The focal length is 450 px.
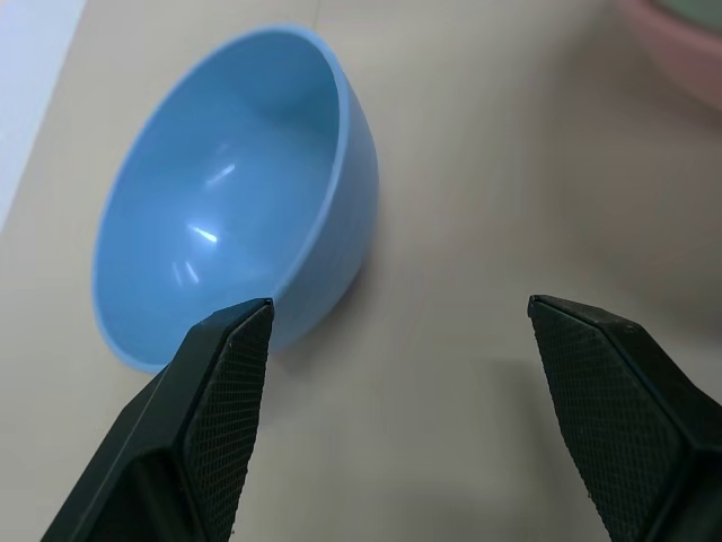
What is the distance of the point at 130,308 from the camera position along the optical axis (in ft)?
0.643

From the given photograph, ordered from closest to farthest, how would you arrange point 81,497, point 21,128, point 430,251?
point 81,497 < point 430,251 < point 21,128

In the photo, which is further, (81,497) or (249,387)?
(249,387)

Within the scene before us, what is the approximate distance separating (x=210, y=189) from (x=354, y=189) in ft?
0.399

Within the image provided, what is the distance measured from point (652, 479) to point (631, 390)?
0.012 metres

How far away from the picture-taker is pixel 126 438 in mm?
59

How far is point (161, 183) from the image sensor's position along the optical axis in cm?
22.3

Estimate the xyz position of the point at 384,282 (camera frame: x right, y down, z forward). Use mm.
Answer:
(9, 4, 181)

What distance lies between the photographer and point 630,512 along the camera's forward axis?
0.066 metres

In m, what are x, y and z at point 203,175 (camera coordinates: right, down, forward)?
(-0.082, -0.050, 0.231)

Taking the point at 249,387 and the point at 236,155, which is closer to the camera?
the point at 249,387

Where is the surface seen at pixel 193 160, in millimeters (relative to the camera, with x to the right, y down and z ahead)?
(-86, -57, 227)

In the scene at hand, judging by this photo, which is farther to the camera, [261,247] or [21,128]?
[21,128]

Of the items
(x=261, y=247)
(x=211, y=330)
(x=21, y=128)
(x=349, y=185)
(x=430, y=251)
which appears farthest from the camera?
(x=21, y=128)

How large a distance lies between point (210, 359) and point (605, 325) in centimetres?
6.6

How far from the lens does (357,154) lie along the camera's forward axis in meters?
0.140

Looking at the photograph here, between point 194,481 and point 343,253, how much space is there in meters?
0.092

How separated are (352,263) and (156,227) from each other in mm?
121

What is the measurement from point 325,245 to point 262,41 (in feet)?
0.341

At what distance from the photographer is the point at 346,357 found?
179mm

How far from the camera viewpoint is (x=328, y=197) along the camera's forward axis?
12.8 centimetres

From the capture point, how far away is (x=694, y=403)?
0.061 metres

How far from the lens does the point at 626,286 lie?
12.9cm
